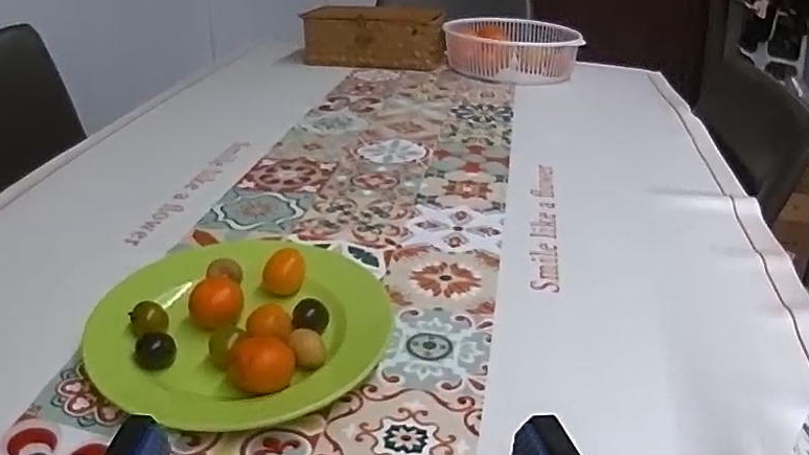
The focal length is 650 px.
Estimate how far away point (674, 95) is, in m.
1.005
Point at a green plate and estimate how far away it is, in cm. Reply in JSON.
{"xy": [188, 395], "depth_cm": 39.0}
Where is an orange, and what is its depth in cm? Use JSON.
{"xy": [217, 301], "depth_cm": 44.3}
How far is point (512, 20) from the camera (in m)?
1.206
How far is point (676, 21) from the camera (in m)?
2.156
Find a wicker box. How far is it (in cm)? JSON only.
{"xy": [340, 37], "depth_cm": 114.7}
